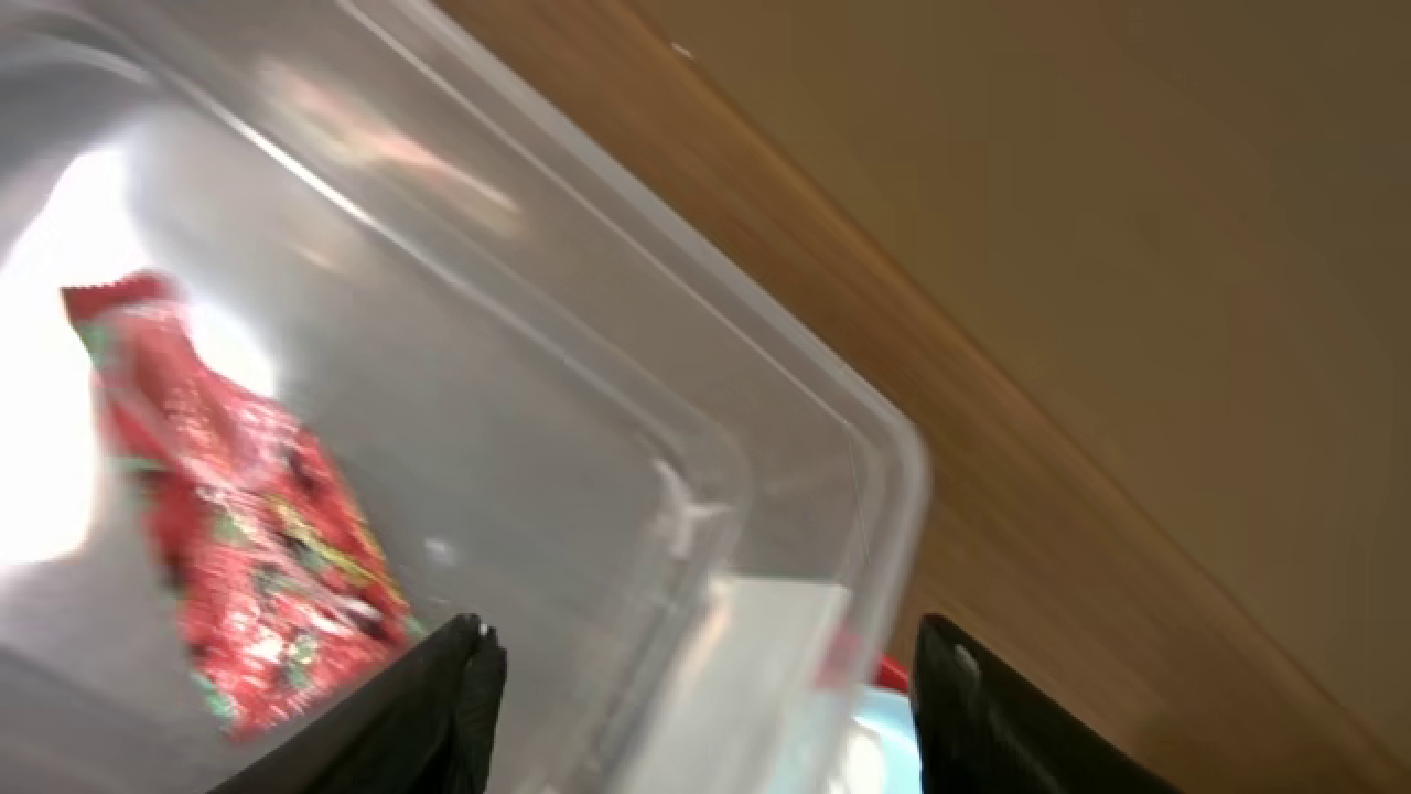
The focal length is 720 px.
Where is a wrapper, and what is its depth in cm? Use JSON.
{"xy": [232, 530], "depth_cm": 21.2}
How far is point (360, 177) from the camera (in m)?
0.253
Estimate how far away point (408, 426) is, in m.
0.246
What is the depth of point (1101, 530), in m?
0.402
